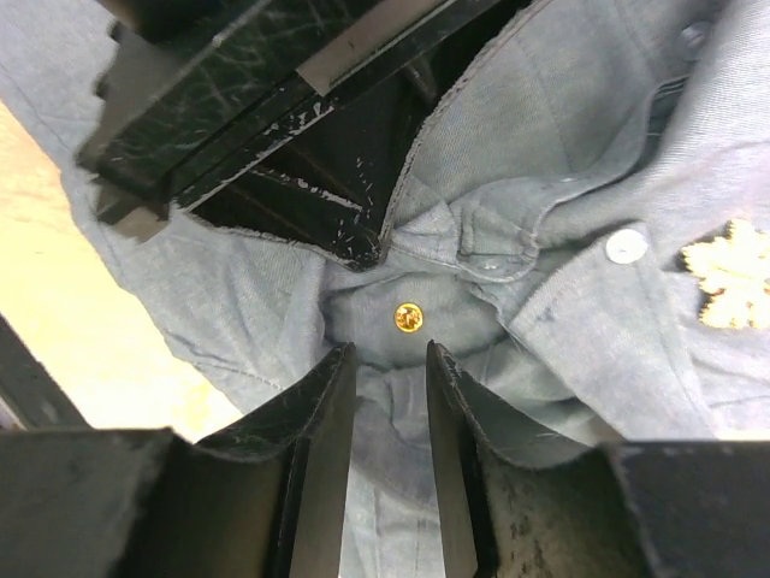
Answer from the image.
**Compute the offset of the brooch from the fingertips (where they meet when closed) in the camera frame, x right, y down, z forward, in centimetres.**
(12.3, -2.0, 2.1)

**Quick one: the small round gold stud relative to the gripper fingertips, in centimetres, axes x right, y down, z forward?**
(0.7, -0.9, 4.0)

